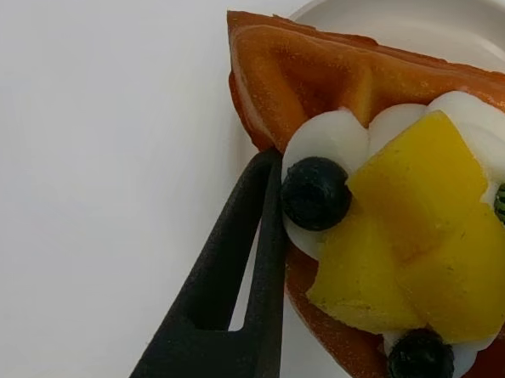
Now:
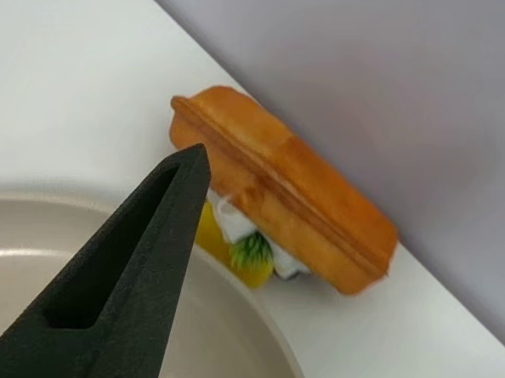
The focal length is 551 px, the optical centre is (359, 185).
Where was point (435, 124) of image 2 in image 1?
out of view
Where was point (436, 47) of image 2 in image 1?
out of view
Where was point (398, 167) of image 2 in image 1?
out of view
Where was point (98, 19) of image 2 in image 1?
out of view
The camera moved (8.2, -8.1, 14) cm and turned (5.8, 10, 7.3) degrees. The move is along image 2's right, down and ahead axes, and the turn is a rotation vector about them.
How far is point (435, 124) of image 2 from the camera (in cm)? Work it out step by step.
In image 1: out of view, so can't triangulate
Estimated depth: about 25.3 cm
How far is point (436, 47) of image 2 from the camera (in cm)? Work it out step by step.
In image 1: out of view, so can't triangulate
Estimated depth: about 23.1 cm
